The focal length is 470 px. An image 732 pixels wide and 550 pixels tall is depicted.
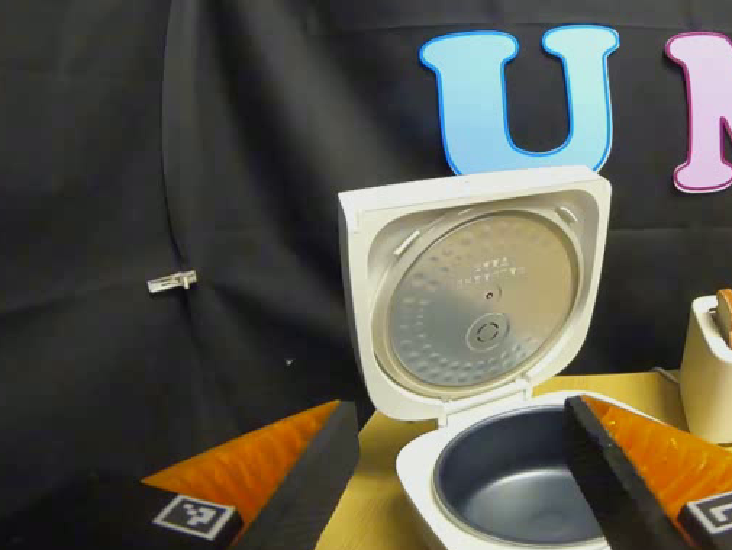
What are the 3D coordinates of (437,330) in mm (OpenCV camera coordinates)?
(58, 54, 387)

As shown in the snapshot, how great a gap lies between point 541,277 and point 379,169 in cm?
45.5

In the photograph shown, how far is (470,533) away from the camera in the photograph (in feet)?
0.989

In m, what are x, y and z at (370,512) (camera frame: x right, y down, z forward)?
(-0.009, 0.325, 0.490)

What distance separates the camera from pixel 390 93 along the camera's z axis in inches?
28.63

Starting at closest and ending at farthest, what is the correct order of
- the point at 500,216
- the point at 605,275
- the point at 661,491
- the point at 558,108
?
the point at 661,491, the point at 500,216, the point at 558,108, the point at 605,275

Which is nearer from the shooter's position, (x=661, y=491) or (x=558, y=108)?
(x=661, y=491)

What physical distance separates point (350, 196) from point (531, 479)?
37.4 centimetres

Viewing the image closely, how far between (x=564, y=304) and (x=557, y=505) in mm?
240

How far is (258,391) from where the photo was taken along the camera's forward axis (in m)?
0.966

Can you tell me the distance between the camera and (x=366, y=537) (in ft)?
1.465

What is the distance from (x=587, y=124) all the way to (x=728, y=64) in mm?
290

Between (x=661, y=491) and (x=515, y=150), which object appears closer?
(x=661, y=491)

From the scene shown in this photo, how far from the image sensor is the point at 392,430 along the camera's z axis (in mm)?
675

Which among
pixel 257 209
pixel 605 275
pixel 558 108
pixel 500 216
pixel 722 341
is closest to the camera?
pixel 500 216

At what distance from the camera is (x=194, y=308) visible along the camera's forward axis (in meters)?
0.901

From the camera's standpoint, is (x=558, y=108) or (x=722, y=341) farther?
(x=558, y=108)

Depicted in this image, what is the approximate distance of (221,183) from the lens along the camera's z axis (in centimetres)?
85.4

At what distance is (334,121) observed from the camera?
765 millimetres

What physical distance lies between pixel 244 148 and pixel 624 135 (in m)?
0.685

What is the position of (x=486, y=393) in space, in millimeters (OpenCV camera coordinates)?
(113, 138, 438)

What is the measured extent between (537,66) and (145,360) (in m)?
0.908

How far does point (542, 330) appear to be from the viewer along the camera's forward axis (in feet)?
1.399
